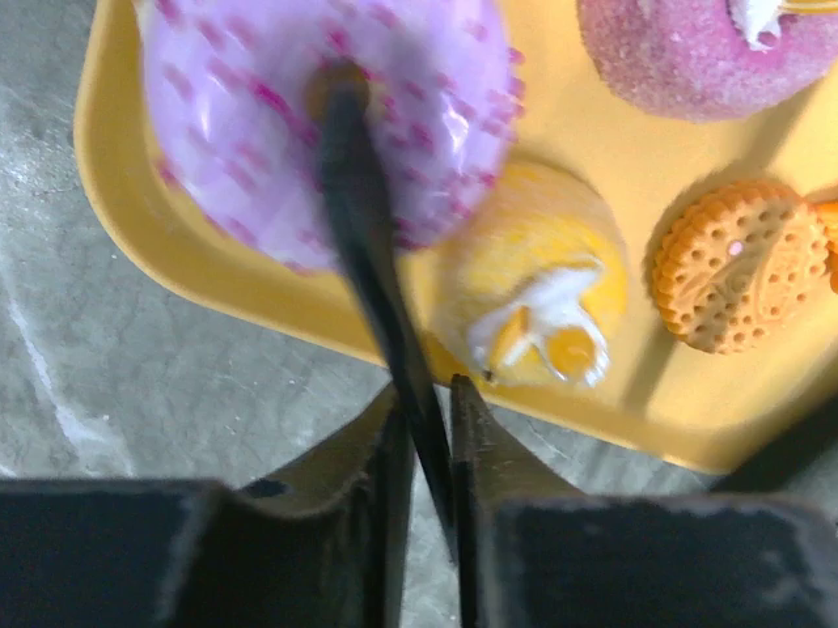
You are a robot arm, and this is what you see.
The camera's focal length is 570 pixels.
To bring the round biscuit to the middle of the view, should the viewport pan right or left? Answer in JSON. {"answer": "right"}
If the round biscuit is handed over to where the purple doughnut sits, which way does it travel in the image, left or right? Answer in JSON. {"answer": "left"}
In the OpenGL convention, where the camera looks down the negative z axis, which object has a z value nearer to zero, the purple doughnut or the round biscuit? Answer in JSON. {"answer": "the purple doughnut"}
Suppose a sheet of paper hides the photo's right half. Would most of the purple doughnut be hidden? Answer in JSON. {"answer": "no"}
